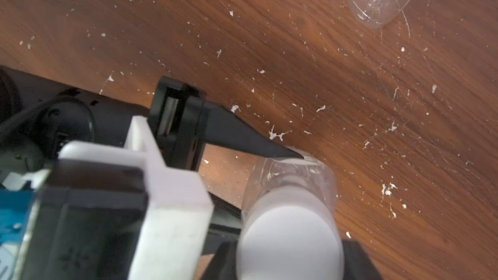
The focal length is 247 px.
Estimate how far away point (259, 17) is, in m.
0.317
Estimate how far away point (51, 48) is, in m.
0.310
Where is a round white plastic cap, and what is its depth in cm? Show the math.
Position in the image: (291, 259)
Opposite edges: (237, 255), (343, 255)
Span in pixels = 343 - 237 = 106 px
True span: about 3.5 cm
Distance = focal length * true span / span in pixels = 247 * 3.5 / 106 = 8.2 cm
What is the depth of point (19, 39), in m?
0.311
